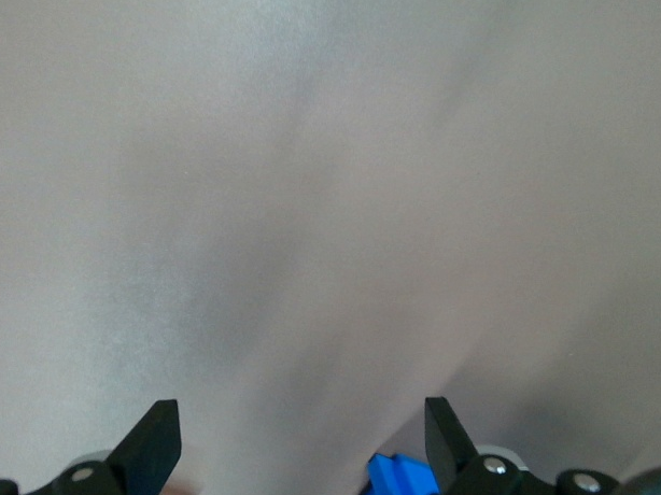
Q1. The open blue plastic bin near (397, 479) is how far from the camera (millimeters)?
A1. The open blue plastic bin near (397, 479) appears at a camera distance of 354 millimeters.

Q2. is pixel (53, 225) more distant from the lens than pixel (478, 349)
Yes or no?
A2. no

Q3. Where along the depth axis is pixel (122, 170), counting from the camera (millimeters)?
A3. Pixel (122, 170) has a depth from the camera of 263 millimeters.

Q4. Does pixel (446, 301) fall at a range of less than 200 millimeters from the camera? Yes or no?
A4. no

